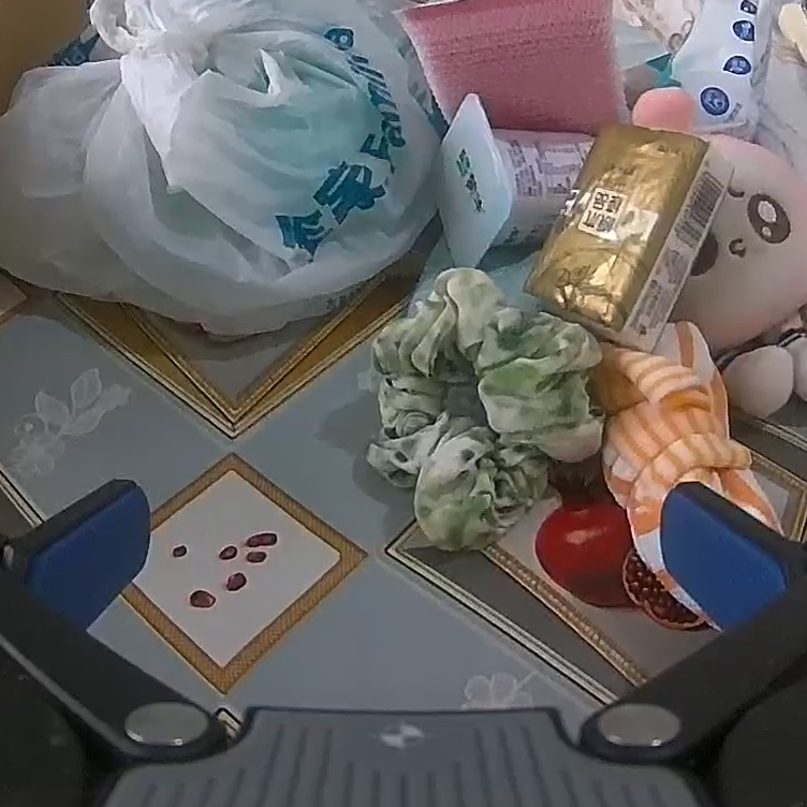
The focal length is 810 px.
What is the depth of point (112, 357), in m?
0.32
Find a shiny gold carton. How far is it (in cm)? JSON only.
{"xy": [614, 264], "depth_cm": 26.2}
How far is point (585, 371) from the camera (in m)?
0.26
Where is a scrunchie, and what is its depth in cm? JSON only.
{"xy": [477, 478], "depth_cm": 25.2}
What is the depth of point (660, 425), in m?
0.24
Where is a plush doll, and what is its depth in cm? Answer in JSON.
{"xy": [775, 239], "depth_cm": 28.1}
